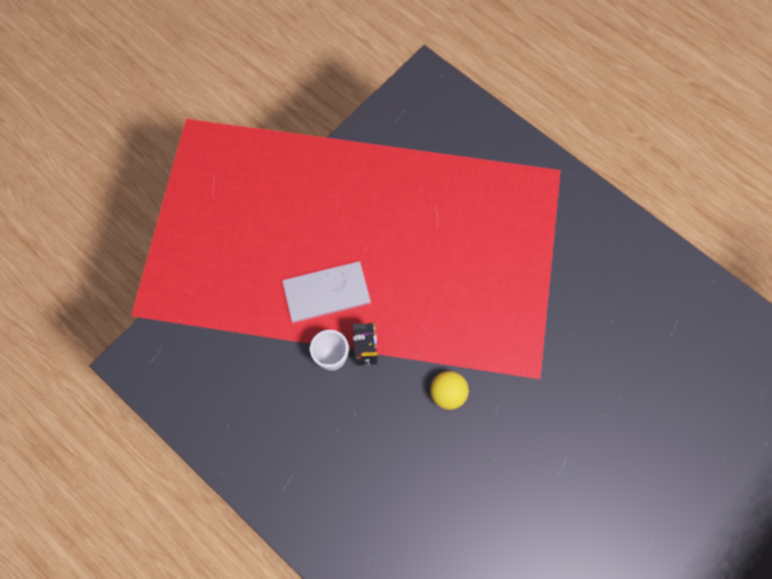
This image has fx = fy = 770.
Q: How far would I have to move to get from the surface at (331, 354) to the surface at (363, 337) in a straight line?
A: Roughly 0.090 m
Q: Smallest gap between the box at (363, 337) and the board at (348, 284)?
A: Roughly 0.048 m
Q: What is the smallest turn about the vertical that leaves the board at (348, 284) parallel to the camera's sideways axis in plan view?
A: Roughly 15°
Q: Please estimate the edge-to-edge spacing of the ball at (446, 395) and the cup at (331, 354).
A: Roughly 0.134 m
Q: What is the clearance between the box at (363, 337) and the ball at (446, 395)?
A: Roughly 0.090 m
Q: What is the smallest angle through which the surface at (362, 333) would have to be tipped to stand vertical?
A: Roughly 90°
